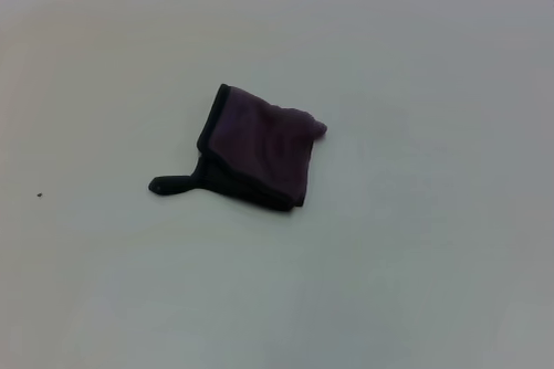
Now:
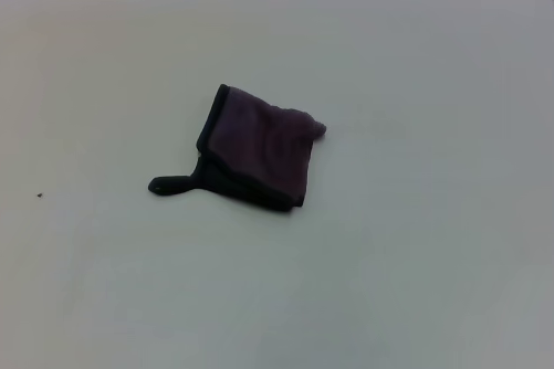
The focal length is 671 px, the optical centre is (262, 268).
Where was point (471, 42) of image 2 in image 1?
[472, 42]
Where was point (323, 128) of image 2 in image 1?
[324, 128]
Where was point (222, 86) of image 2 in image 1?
[223, 86]
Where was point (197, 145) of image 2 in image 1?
[197, 144]
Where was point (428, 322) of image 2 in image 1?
[429, 322]
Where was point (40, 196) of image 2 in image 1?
[39, 195]
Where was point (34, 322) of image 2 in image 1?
[34, 321]
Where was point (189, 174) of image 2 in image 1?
[190, 173]
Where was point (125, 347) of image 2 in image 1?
[125, 347]
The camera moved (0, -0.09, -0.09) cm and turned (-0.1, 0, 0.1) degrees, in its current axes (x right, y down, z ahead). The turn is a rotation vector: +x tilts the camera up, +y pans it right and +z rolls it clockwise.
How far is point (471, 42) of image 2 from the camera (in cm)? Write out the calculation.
In image 1: (472, 42)
Lens distortion: small
Corrected for the turn = (472, 42) rotated by (0.1, 0, -0.1) degrees = (472, 40)
Disparity in y = 40 - 42 = -2 px, too small to triangulate
Depth ~ 71.4 cm
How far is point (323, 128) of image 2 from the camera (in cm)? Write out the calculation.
In image 1: (324, 128)
Lens distortion: small
Corrected for the turn = (324, 128) rotated by (0.1, 0, -0.1) degrees = (324, 127)
Disparity in x = 324 - 323 = 1 px, too small to triangulate
Depth ~ 62.0 cm
